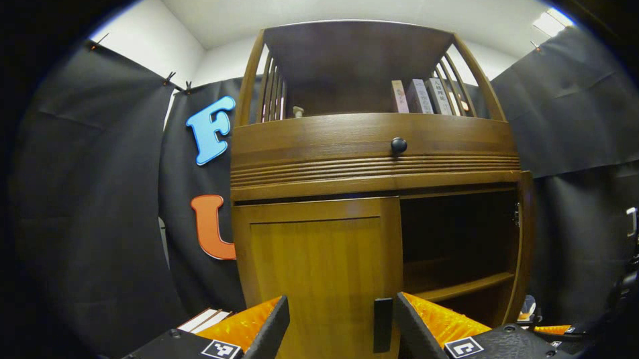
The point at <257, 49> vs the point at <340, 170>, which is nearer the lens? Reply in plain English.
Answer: It looks like the point at <340, 170> is nearer.
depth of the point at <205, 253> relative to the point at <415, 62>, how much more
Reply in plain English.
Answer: Around 13.9 cm, I think.
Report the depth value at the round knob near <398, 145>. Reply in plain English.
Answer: 31.1 cm from the camera.
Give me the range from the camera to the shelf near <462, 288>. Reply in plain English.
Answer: 27.9 cm or so.
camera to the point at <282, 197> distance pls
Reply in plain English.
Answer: It's about 32.8 cm away.
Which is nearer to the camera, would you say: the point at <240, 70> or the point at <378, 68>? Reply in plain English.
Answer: It's the point at <378, 68>.
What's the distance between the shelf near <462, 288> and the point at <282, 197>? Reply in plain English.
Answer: 37.0 cm or so.
